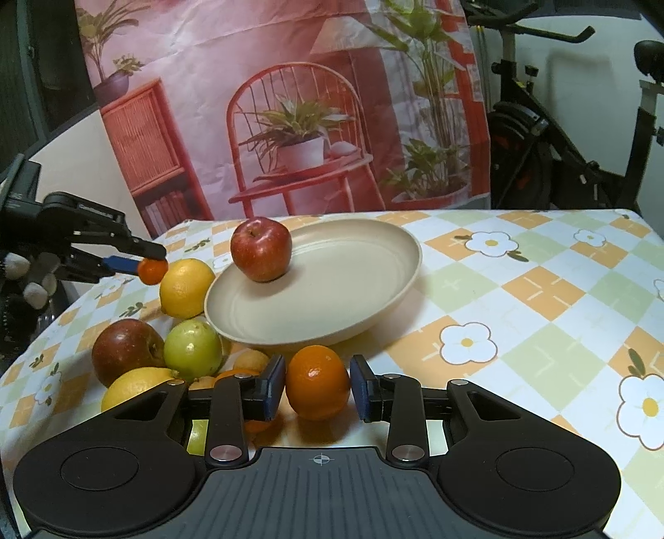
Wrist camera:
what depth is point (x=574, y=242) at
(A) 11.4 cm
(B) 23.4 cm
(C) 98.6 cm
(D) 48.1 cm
(B)
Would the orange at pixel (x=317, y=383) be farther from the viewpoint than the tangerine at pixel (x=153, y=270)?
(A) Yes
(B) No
(B)
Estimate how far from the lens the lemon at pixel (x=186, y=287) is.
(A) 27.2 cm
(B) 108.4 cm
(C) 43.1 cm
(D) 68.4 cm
(A)
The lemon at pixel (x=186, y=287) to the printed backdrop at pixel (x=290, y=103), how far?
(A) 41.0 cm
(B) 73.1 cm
(B)
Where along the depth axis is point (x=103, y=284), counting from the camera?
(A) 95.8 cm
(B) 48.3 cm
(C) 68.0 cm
(B)
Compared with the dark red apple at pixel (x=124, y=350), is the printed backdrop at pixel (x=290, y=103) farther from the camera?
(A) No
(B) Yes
(B)
